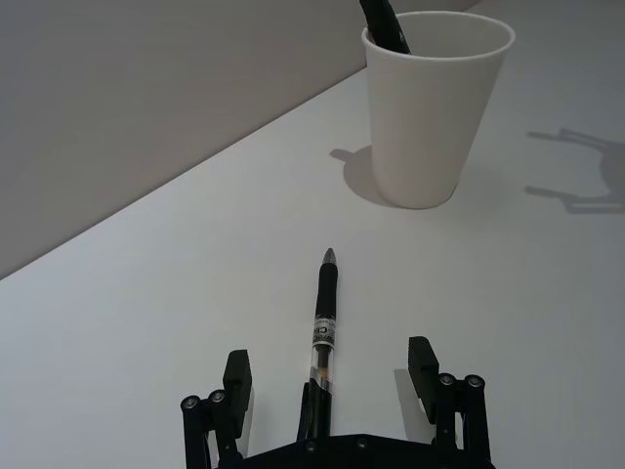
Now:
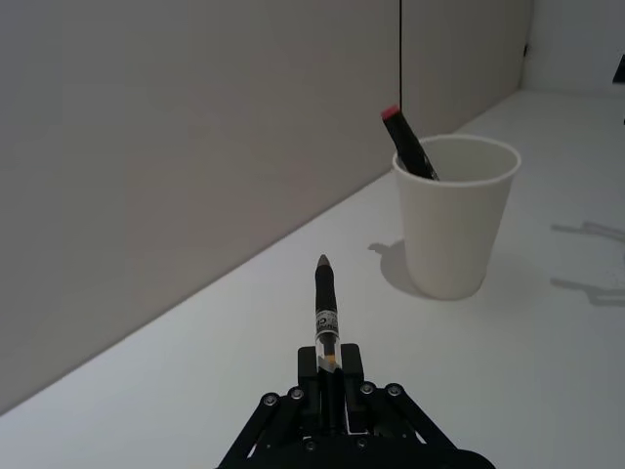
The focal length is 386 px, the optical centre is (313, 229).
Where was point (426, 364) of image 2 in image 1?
[393, 277]
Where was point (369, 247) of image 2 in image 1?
[331, 153]
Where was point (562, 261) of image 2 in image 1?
[538, 169]
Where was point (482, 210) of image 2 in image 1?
[467, 96]
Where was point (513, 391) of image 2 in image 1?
[487, 301]
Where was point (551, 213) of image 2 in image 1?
[527, 120]
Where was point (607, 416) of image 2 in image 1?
[583, 323]
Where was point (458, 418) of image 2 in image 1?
[428, 332]
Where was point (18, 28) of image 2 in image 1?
out of view
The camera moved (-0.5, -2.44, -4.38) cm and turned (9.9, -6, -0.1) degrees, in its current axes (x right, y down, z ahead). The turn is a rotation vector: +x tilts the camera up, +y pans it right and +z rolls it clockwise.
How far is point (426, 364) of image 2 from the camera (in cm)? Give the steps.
Same point in image 1: (393, 277)
Lens distortion: small
Without the rotation = (393, 277) rotated by (-9.9, 6, 0.1) degrees = (440, 350)
Shift in x = 440 - 426 = 14 px
Pixels from centre = 440 - 313 = 127 px
Depth = (focal length * move right - pixels from centre * move ahead) / shift = (386 * (-0.5) - 127 * (-4.38)) / 14 = (-193 - (-556.26)) / 14 = 363.26 / 14 = 25.9 cm
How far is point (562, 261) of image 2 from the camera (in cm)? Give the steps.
Same point in image 1: (538, 169)
Lens distortion: small
Without the rotation = (538, 169) rotated by (-9.9, 6, 0.1) degrees = (593, 235)
Shift in x = 593 - 562 = 31 px
Pixels from centre = 593 - 313 = 280 px
Depth = (focal length * move right - pixels from centre * move ahead) / shift = (386 * (-0.5) - 280 * (-4.38)) / 31 = (-193 - (-1226.4)) / 31 = 1033.4 / 31 = 33.3 cm
